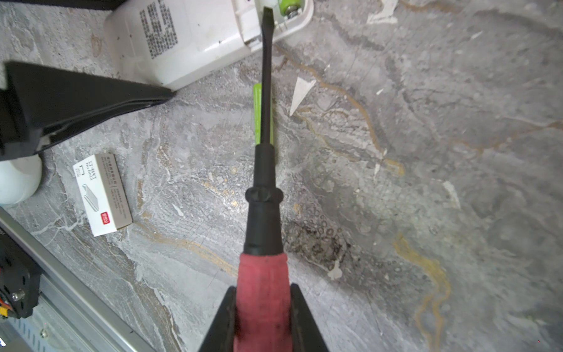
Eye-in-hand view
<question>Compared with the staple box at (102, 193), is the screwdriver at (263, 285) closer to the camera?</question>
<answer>Yes</answer>
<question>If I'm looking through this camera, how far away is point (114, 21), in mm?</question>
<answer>118 mm</answer>
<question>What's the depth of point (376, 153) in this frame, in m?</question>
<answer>0.108 m</answer>
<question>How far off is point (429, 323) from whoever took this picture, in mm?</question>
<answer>111 mm</answer>
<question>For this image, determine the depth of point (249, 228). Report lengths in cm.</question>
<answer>8.2 cm</answer>
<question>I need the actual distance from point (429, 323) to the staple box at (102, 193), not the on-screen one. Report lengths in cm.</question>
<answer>21.7 cm</answer>
